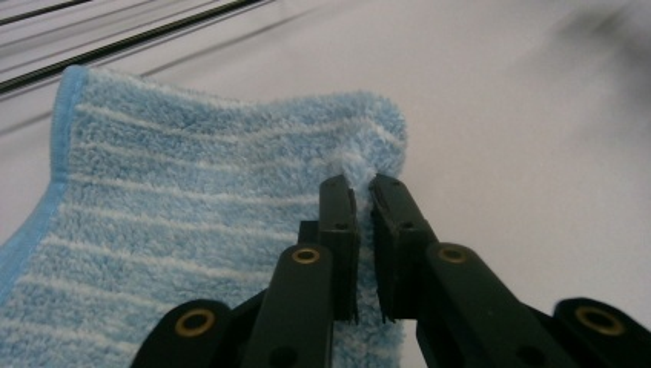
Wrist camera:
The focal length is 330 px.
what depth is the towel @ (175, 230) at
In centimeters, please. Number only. 12.4
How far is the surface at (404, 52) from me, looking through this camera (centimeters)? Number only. 22.7
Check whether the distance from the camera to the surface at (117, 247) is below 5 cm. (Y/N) N
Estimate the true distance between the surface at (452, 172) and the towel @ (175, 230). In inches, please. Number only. 5.7
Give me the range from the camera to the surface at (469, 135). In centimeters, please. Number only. 20.2
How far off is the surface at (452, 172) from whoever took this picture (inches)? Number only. 7.4
